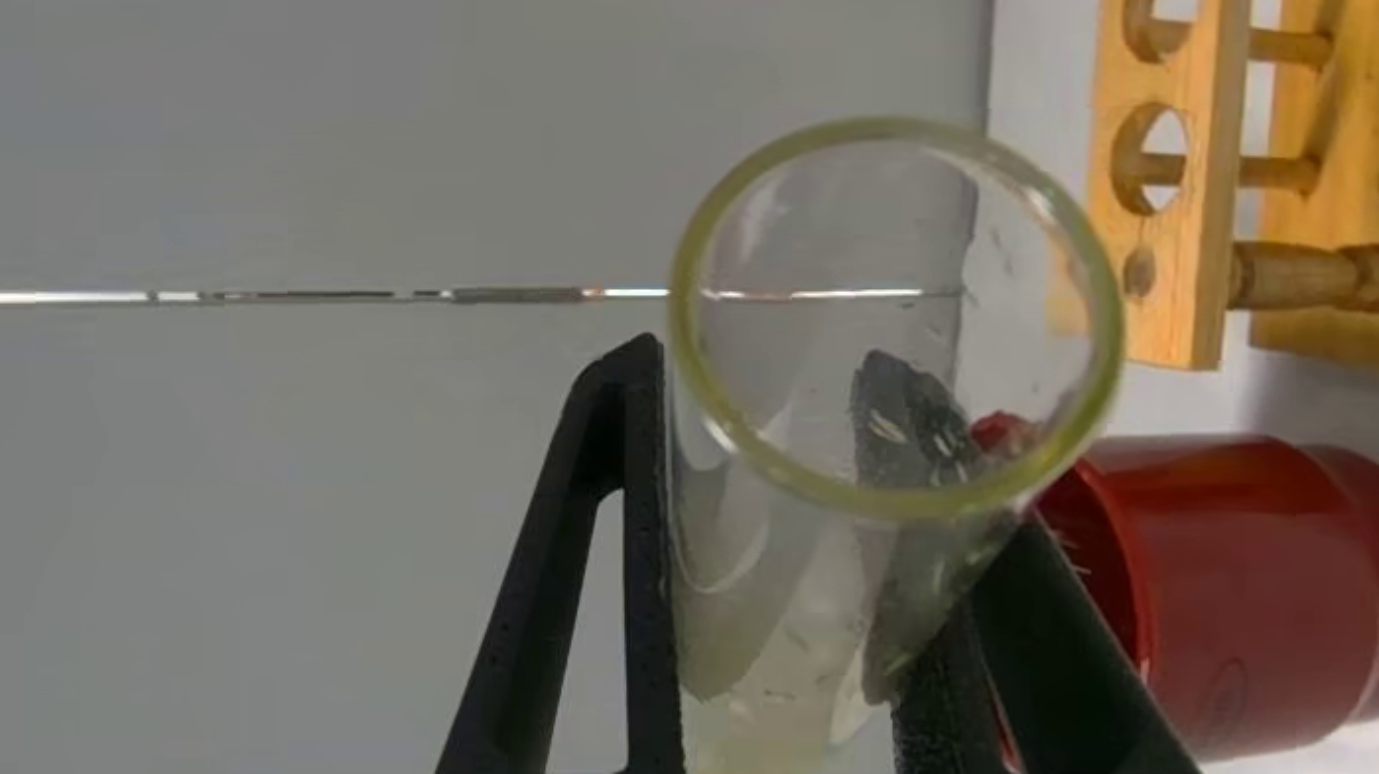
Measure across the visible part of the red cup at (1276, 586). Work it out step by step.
Physical size ≈ 7.6 cm
Endpoints: (1182, 436), (1361, 719)
Size in pixels = √((1361 − 1182)² + (719 − 436)²) = 335 px
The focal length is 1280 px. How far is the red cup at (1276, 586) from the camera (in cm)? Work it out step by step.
Depth = focal length × physical size ÷ size in pixels = 1280 × 7.6 ÷ 335 = 29.0 cm
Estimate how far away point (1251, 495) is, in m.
0.284
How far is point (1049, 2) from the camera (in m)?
0.432
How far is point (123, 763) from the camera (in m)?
0.436
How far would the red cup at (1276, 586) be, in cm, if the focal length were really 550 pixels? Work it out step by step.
Depth = focal length × physical size ÷ size in pixels = 550 × 7.6 ÷ 335 = 12.5 cm
